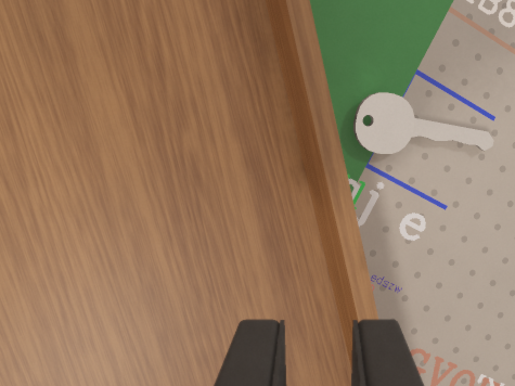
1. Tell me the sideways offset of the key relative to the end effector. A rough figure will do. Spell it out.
Right three centimetres.
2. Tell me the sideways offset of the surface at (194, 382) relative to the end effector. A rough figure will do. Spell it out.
Left four centimetres.
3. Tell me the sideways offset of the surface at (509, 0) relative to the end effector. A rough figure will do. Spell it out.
Right seven centimetres.
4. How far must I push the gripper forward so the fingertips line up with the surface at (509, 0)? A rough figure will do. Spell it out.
Ten centimetres.
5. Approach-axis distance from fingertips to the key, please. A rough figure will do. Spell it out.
Eight centimetres.
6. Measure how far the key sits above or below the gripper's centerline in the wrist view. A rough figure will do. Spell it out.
Up three centimetres.
